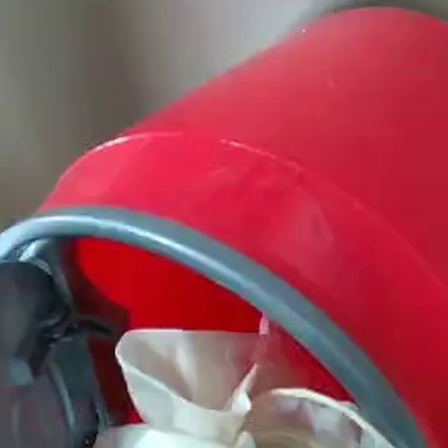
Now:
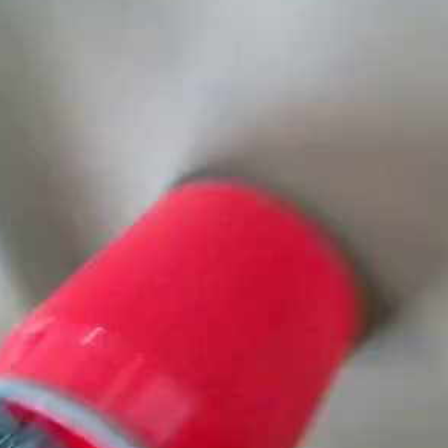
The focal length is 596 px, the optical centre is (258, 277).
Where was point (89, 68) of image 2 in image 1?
out of view
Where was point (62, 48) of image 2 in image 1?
out of view
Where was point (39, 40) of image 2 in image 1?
out of view
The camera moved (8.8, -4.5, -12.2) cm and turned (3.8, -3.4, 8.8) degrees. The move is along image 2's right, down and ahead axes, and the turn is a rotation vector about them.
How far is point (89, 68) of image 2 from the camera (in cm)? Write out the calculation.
Same point in image 1: out of view, so can't triangulate
Depth ≈ 41.9 cm
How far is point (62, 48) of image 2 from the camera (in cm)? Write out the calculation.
Same point in image 1: out of view, so can't triangulate
Depth ≈ 42.0 cm
